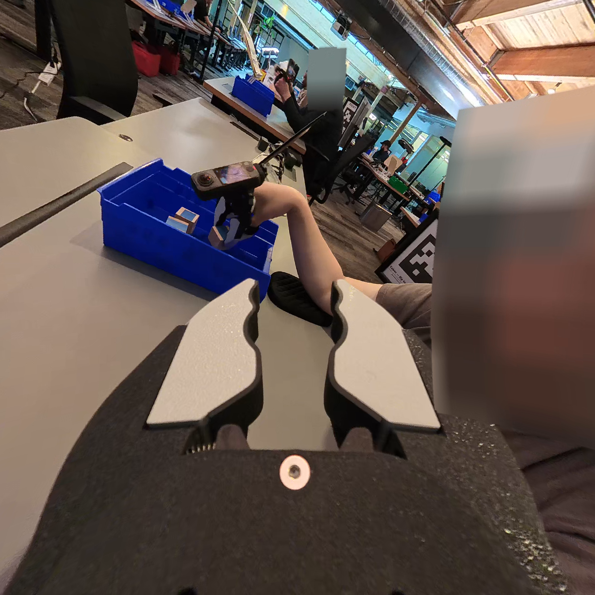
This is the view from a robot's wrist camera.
Checking the surface at (250, 309) against the surface at (427, 31), the farther from the camera turns out to be the surface at (427, 31).
The surface at (92, 274) is at a depth of 0.376 meters.
Of the pair the surface at (56, 65) and the surface at (179, 210), the one farther out is the surface at (56, 65).
The surface at (329, 279) and the surface at (119, 336) differ in depth, and the closer of them is the surface at (119, 336).
